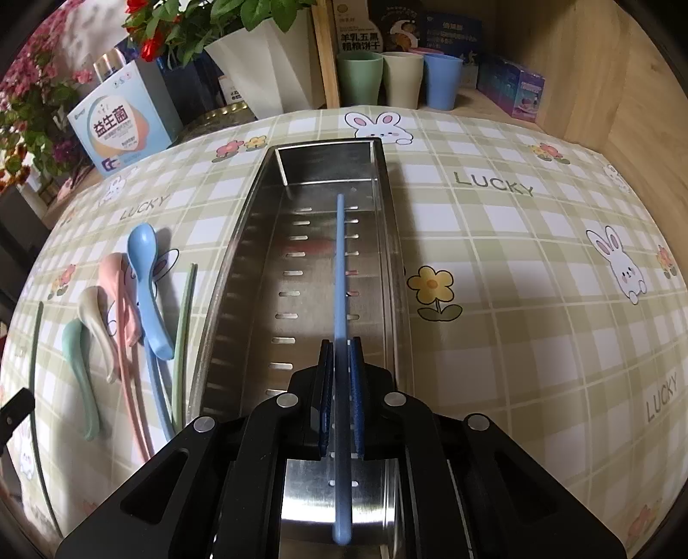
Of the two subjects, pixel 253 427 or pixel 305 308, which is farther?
pixel 305 308

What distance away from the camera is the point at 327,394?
0.272ft

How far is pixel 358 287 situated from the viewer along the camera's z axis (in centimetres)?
16.7

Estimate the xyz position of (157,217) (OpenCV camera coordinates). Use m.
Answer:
(-0.205, -0.077, 0.242)

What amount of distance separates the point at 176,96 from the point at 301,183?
520 millimetres

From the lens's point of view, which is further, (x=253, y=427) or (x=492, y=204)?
(x=492, y=204)

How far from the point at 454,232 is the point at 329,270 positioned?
9.8 cm

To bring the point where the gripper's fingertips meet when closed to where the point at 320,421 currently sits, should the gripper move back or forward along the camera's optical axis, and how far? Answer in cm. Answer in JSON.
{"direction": "back", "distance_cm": 5.9}

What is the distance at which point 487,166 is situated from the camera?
0.231 m

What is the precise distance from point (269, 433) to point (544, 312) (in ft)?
0.582

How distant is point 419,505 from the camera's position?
3.8cm

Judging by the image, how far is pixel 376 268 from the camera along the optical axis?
17.4 centimetres

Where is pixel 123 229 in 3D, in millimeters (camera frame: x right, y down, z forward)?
(-271, -70, 246)

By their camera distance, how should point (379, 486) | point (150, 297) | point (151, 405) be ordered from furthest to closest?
point (150, 297)
point (151, 405)
point (379, 486)

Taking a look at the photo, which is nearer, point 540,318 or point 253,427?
point 253,427

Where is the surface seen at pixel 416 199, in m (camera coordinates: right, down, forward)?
(0.064, -0.072, 0.208)

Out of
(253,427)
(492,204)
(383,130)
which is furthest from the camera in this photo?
(383,130)

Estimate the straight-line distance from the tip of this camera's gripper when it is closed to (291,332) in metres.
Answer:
0.040

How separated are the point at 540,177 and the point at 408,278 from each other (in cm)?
22.8

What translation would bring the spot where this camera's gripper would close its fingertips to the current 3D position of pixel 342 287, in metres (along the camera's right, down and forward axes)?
(0.000, -0.035, 0.029)

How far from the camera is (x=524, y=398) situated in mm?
115

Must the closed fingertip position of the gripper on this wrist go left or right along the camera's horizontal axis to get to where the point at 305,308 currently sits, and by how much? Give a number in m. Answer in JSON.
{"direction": "left", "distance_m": 0.022}

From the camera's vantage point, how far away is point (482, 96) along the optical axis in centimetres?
43.2

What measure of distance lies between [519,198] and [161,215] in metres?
0.374

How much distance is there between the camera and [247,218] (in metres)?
0.157

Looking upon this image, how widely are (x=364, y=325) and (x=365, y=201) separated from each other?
0.358 ft

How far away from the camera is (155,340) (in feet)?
0.477
